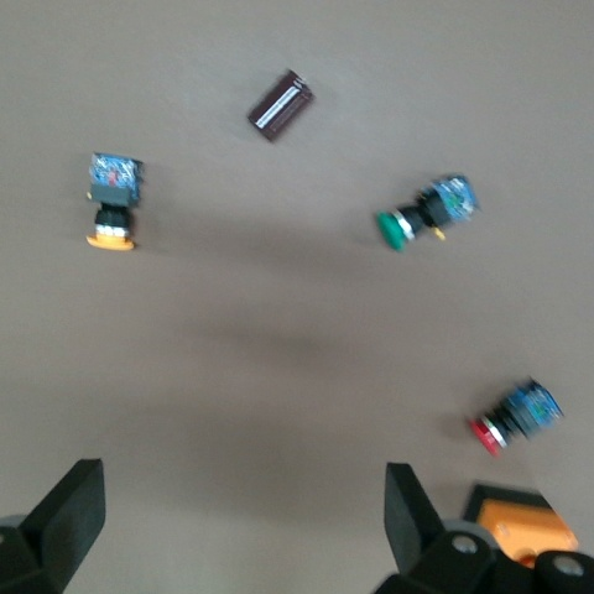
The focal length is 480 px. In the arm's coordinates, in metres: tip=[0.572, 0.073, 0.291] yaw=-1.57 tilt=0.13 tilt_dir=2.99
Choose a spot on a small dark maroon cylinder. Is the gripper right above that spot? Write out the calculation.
Small dark maroon cylinder: pixel (290, 95)
Where the gripper would land: (271, 286)
Gap right in the image ≈ 0.019 m
Gap up in the image ≈ 0.162 m
Image right, in the arm's axes = (cos(yaw), sin(yaw)) = (cos(-1.57), sin(-1.57)) = (0.001, -1.000)
Image up, in the arm's axes = (-sin(yaw), cos(yaw)) = (1.000, 0.001)
Move = gap right × image right + gap up × image up = 0.019 × (0.001, -1.000) + 0.162 × (1.000, 0.001) = (0.162, -0.019) m
New position = tip + move = (0.572, 0.073) + (0.162, -0.019) = (0.734, 0.054) m
Length of the move = √(0.162² + (-0.019)²) = 0.163 m
Lined up (within 0.02 m)? 0.163 ≥ 0.02, so no
